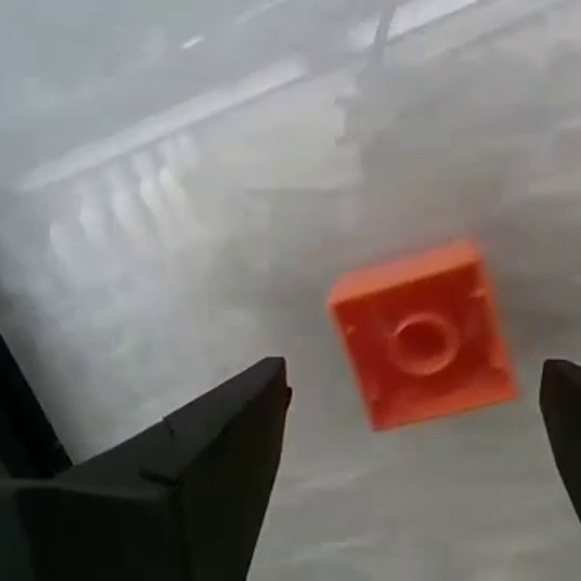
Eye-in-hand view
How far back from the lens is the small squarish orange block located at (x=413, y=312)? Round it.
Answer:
11 centimeters
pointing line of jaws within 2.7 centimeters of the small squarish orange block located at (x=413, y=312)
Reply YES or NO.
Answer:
YES
